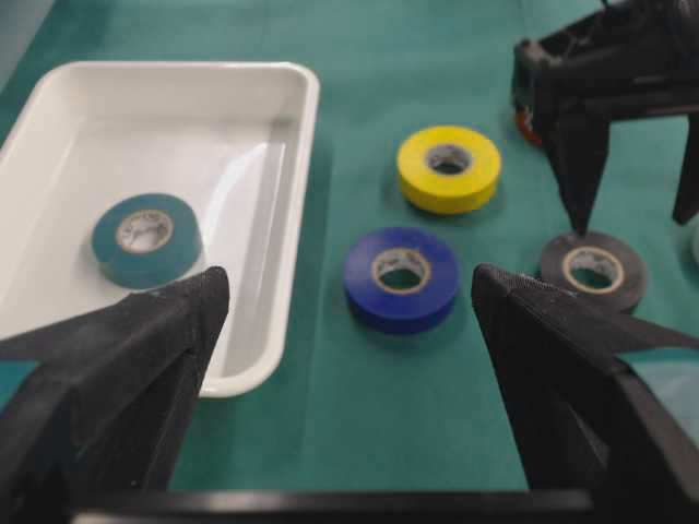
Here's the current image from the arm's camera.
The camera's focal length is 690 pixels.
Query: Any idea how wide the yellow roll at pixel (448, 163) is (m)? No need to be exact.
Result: 0.07 m
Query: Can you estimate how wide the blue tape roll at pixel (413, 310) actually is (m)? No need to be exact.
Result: 0.07 m
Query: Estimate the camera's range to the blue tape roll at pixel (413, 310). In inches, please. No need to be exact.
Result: 17 in
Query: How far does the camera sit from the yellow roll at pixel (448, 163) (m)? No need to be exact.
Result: 0.53 m
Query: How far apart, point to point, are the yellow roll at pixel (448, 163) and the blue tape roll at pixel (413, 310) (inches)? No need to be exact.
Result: 6 in
